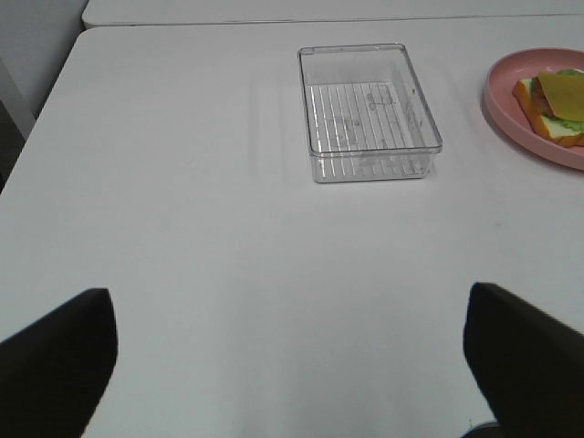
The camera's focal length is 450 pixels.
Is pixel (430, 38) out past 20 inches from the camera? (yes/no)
yes
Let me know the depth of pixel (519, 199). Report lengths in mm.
Approximately 461 millimetres.
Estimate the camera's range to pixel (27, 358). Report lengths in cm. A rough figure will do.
8 centimetres.
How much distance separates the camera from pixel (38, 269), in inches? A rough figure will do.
16 inches or so.
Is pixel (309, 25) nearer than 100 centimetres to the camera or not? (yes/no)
yes
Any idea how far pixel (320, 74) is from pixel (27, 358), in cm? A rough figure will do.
Best guess: 54 centimetres.
